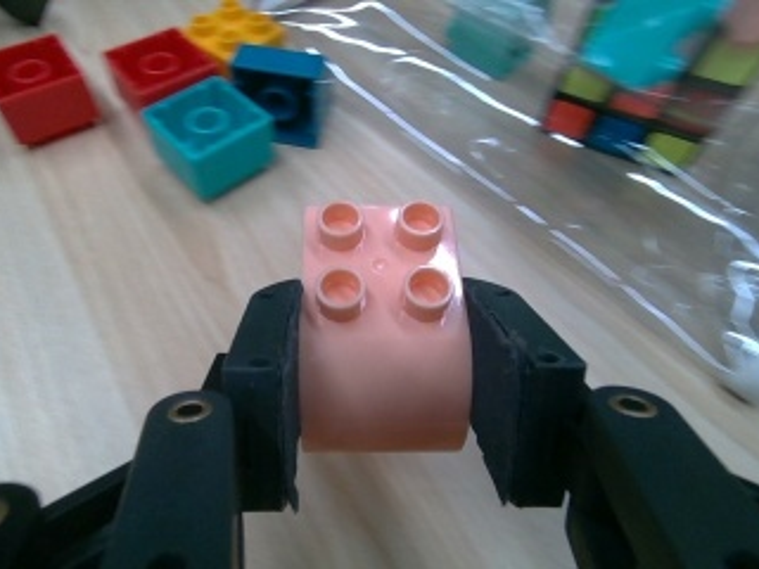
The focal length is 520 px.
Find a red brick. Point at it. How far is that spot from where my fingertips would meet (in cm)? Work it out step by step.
Where the fingertips would meet: at (379, 314), depth ≈ 11.2 cm
Red brick: at (36, 84), depth ≈ 18.4 cm
Ahead = object depth - fingertip depth = 18.4 - 11.2 = 7.2 cm
Right of the fingertips ≈ -11.7 cm
Down from the fingertips ≈ -7.9 cm
Straight-line distance = √(ahead² + right² + down²) = √(7.2² + (-11.7)² + (-7.9)²) = 15.8 cm
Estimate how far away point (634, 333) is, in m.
0.158
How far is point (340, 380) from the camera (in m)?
0.081
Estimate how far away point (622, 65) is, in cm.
17.3
